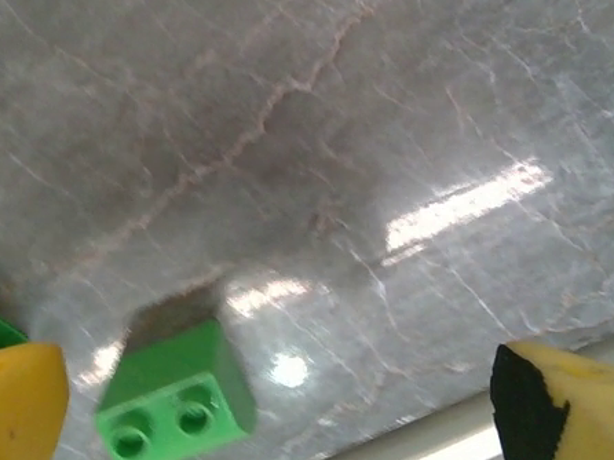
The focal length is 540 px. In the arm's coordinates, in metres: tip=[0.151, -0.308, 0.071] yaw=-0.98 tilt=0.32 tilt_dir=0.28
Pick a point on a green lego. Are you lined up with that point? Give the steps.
Green lego: pixel (176, 401)
Spot straight below the gripper: (250, 265)
Error right in the picture ≈ -0.019 m
Error up in the picture ≈ -0.023 m
Picture right, in the arm's axes = (cos(yaw), sin(yaw)) = (cos(-0.98), sin(-0.98)) = (0.557, -0.830)
Picture up, in the arm's axes = (-sin(yaw), cos(yaw)) = (0.830, 0.557)
Move = error right · picture right + error up · picture up = -0.019 · (0.557, -0.830) + (-0.023) · (0.830, 0.557) = (-0.030, 0.003) m
Goal = tip + move = (0.151, -0.308) + (-0.030, 0.003) = (0.121, -0.305) m
Length of the move = √((-0.030)² + 0.003²) = 0.030 m
Lined up (within 0.02 m)? 0.030 ≥ 0.02, so no
